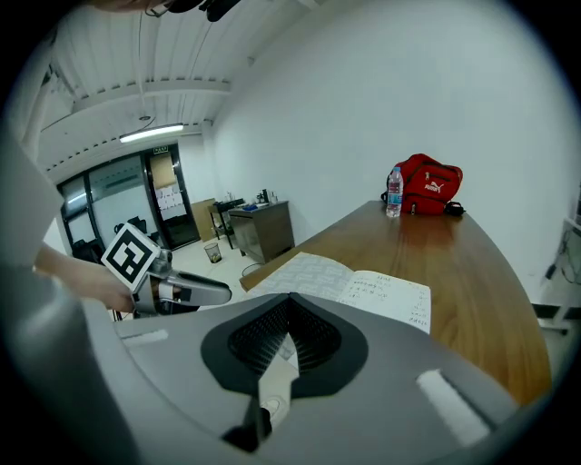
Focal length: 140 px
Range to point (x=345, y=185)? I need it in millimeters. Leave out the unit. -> 1002
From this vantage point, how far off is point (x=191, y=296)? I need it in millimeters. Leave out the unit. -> 158
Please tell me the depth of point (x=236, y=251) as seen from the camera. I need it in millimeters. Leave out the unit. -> 2250
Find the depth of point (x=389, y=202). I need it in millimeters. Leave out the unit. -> 526
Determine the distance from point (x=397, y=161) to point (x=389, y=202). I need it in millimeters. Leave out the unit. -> 404
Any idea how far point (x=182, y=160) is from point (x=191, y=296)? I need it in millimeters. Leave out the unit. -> 3865
